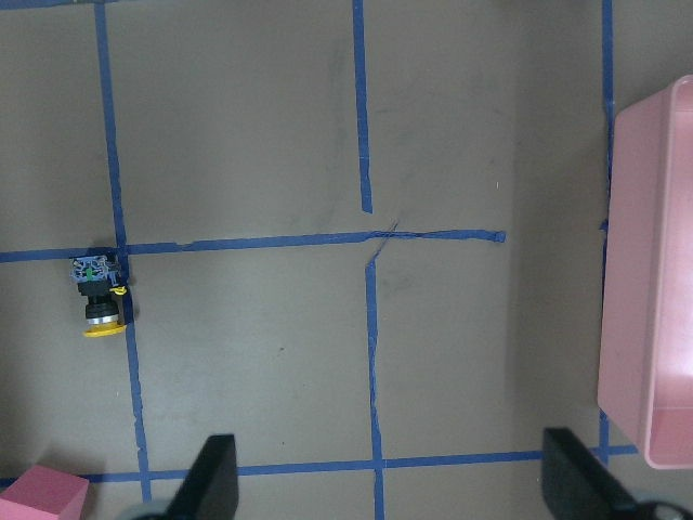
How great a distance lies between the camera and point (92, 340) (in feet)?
1.658

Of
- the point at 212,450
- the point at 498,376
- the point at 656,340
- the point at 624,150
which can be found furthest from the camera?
the point at 498,376

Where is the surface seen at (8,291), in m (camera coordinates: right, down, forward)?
(-0.339, 0.030, 0.499)

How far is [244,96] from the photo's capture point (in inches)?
18.82

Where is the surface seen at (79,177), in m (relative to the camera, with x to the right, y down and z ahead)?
(-0.260, -0.082, 0.486)

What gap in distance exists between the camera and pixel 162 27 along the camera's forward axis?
47.0 cm

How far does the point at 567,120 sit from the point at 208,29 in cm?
35.2

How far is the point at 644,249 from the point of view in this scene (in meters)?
0.425

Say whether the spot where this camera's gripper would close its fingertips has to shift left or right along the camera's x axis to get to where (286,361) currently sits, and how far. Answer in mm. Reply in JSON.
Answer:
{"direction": "left", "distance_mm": 74}

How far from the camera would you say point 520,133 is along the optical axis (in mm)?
484

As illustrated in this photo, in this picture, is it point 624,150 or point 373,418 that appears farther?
point 373,418

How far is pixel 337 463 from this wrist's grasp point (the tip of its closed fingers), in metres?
0.392

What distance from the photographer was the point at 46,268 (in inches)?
19.56

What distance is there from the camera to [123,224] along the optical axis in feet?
1.614

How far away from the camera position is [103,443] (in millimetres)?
518

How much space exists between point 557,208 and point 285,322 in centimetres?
29.1

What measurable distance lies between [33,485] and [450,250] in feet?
1.545

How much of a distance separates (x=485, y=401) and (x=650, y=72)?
35.8cm

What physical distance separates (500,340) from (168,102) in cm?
40.0

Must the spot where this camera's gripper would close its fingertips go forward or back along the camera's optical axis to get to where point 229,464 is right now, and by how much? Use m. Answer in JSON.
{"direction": "back", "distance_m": 0.023}

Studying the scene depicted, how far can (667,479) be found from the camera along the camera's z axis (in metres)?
0.525

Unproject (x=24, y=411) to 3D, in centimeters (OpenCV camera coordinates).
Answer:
(-33.2, 15.3, 51.3)

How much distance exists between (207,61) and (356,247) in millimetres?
226

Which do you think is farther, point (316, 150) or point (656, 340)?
point (316, 150)

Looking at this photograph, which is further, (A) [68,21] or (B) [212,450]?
(A) [68,21]

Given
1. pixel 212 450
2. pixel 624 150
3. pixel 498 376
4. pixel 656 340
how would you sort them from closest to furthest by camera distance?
pixel 212 450
pixel 656 340
pixel 624 150
pixel 498 376

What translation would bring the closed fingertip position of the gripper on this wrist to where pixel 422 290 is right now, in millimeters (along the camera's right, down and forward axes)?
(62, -29, 341)
